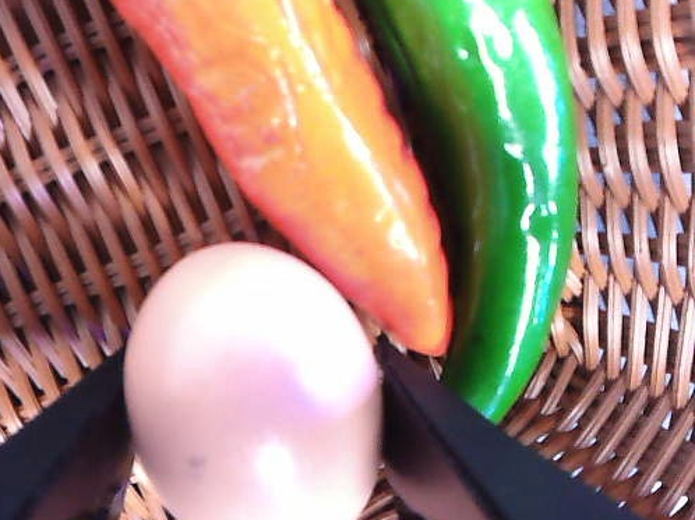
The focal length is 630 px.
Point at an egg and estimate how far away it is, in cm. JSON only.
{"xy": [253, 386], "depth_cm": 9.3}
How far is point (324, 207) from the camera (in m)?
0.111
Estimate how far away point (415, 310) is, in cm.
12.3
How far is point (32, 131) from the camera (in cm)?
12.5
